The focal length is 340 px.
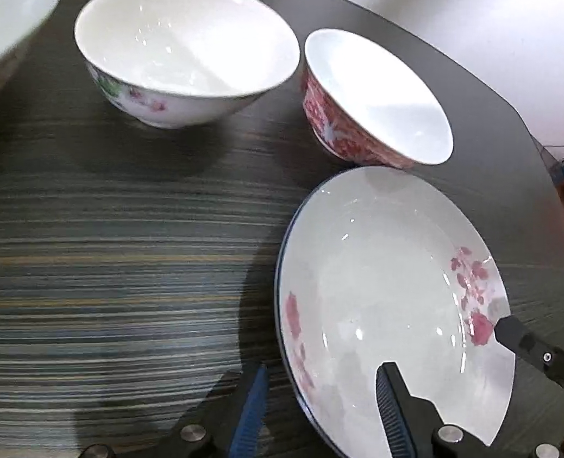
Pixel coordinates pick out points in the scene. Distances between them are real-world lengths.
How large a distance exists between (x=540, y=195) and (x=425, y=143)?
15.71 inches

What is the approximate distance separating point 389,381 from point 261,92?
0.412 ft

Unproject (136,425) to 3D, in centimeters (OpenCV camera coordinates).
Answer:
(-6.2, 7.6, 10.9)

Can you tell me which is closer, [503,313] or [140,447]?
[140,447]

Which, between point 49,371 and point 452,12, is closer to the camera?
point 49,371

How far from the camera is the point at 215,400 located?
12.7 centimetres

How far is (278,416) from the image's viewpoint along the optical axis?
13.4cm

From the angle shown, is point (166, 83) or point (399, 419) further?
point (166, 83)

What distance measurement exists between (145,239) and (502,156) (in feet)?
1.537

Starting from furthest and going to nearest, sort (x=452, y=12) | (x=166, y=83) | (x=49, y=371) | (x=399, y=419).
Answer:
(x=452, y=12)
(x=166, y=83)
(x=49, y=371)
(x=399, y=419)

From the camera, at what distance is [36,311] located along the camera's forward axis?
11.1 centimetres

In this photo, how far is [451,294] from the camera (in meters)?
0.205

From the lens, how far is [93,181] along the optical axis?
0.483ft

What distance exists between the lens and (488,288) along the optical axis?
0.659ft

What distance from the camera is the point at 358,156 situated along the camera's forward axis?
0.191m

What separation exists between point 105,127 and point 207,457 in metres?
0.168

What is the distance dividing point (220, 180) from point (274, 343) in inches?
3.54

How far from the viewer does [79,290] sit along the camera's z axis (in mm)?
124

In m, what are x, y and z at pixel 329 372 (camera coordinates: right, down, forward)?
(0.021, 0.067, 0.144)

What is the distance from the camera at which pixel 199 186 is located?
0.561ft

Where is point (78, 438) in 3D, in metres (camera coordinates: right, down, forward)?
(-0.086, 0.078, 0.096)

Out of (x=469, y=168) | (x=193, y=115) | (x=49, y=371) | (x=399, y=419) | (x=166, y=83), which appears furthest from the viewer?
(x=469, y=168)

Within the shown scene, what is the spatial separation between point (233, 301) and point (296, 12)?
1.036 ft
